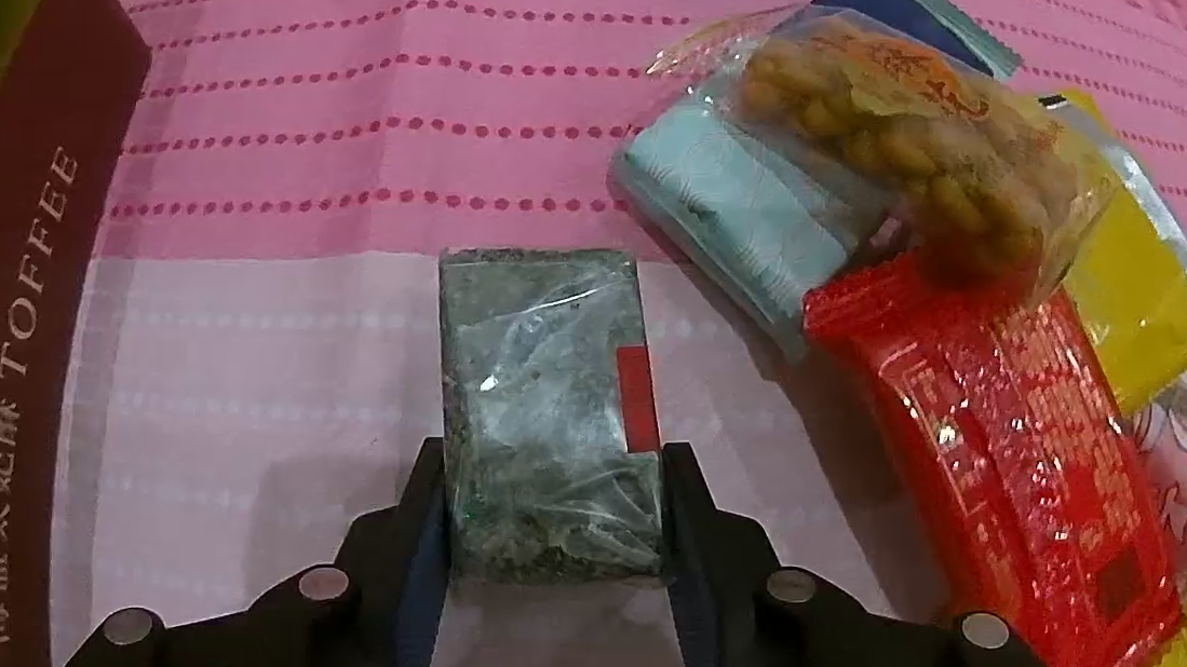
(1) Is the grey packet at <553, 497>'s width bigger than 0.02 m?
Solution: yes
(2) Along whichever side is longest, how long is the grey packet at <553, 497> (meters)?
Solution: 0.055 m
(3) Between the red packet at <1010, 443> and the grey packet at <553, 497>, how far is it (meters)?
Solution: 0.082 m
